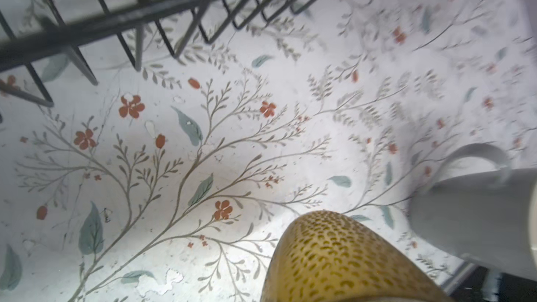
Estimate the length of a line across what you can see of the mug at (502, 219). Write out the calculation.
True span: about 7.7 cm
Edge pixels: (488, 267), (517, 169)
Apparent span = sqrt((517 - 488)^2 + (267 - 169)^2) = 102 px
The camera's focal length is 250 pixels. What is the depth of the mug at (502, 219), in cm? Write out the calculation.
Distance = focal length * true span / apparent span = 250 * 7.7 / 102 = 18.9 cm
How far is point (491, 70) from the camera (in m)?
0.326
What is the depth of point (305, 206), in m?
0.221
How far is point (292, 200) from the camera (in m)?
0.217
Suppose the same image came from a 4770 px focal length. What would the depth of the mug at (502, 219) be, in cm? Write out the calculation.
Distance = focal length * true span / apparent span = 4770 * 7.7 / 102 = 360.1 cm
